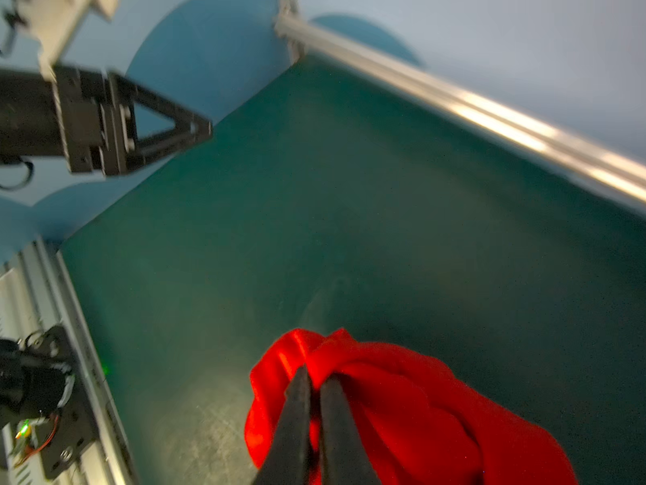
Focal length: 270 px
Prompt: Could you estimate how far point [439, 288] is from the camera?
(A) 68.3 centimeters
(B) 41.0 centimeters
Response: B

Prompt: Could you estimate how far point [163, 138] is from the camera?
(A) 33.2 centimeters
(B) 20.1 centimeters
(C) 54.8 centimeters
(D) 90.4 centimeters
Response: B

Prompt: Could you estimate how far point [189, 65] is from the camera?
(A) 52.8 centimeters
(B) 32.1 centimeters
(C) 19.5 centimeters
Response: A

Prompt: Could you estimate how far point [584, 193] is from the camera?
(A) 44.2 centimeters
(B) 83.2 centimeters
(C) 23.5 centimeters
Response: A

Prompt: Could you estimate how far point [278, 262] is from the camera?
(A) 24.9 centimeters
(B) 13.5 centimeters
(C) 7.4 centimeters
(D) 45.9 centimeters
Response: D

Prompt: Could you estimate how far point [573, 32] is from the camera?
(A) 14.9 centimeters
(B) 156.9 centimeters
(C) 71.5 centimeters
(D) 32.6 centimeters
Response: D

